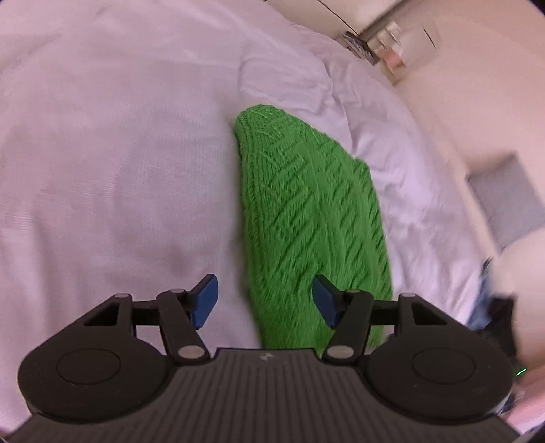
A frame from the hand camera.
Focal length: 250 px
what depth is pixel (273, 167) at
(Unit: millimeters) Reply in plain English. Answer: Pixel (273, 167) appears at a camera distance of 233mm.
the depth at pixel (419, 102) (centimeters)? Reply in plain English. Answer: Relative to the camera, pixel (419, 102) sits at a depth of 123.3cm.
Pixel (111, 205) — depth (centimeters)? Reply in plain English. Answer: Pixel (111, 205) sits 14.8cm from the camera.
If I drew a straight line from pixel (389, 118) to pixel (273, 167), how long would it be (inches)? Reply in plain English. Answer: Straight-line distance, pixel (389, 118) to pixel (273, 167): 24.1in.
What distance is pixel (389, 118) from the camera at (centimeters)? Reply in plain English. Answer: The depth of pixel (389, 118) is 65.8cm.
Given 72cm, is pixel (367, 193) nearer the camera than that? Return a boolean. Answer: true
